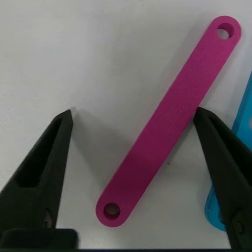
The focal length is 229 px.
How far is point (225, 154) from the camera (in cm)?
9.2
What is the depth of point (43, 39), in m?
0.13
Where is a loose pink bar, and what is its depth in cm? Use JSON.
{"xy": [168, 121], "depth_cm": 11.8}
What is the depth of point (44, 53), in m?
0.13
